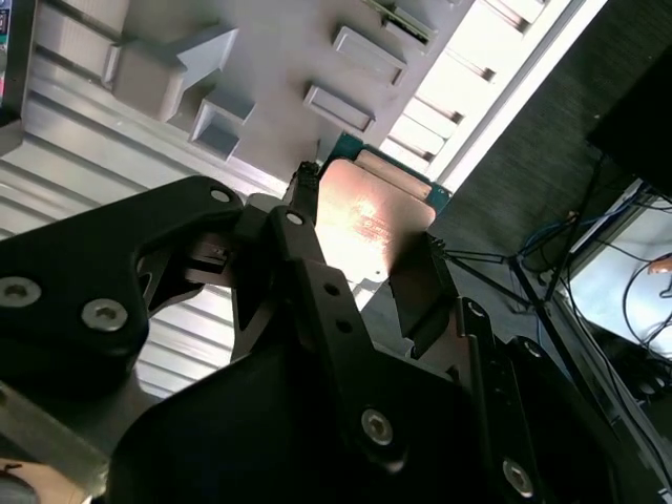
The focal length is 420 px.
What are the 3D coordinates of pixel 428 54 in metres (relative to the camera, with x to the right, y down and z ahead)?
(0.072, -0.148, 0.314)

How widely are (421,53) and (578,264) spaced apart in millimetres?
1204

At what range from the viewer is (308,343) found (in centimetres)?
7.6

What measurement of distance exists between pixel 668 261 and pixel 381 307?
0.92 meters

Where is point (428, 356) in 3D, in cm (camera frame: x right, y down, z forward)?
(2.6, 2.9, 11.5)

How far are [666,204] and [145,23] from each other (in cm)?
136.1

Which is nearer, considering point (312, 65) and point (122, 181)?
point (312, 65)

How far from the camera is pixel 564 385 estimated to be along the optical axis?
10.1 cm

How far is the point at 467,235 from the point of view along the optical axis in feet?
4.57

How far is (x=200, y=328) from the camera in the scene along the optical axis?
491 mm

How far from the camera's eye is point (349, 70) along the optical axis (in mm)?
322

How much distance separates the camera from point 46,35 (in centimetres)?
32.0

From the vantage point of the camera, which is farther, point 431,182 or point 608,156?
point 608,156

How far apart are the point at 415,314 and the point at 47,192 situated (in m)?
0.41

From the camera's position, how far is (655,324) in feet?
4.65

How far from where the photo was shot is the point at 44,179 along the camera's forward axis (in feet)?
1.28

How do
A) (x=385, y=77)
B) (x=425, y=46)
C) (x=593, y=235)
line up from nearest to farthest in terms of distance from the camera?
(x=425, y=46), (x=385, y=77), (x=593, y=235)

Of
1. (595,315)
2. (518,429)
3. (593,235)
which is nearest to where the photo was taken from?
(518,429)

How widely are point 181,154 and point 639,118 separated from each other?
1173mm

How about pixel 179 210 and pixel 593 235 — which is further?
pixel 593 235

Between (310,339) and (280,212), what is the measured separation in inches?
1.68

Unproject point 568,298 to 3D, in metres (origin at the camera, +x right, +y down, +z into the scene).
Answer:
(0.659, 0.137, 1.163)

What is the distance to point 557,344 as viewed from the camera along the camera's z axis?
1.00 metres
